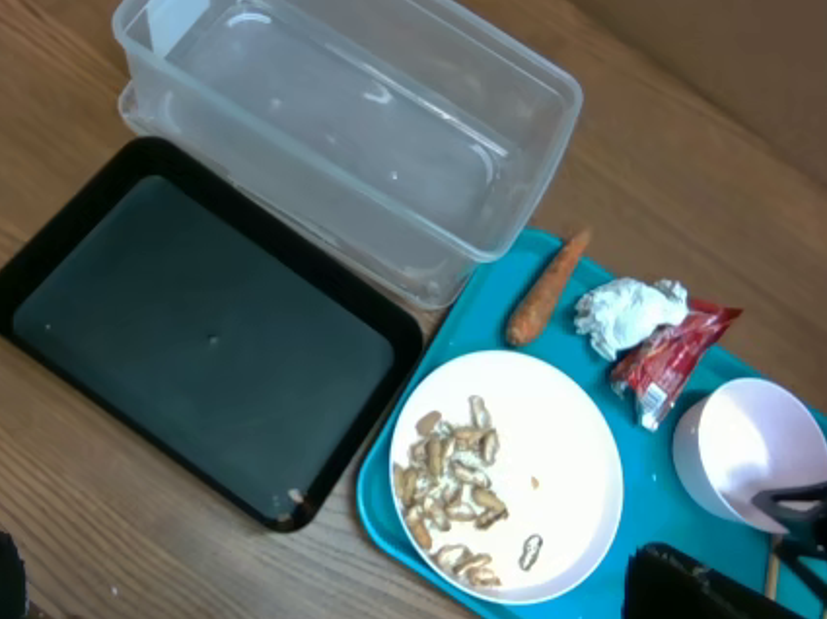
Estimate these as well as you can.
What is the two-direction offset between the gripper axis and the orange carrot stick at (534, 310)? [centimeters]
Shift 16.7 centimeters to the right and 12.6 centimeters down.
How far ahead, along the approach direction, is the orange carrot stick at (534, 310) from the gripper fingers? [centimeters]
About 39.8 centimeters along the axis.
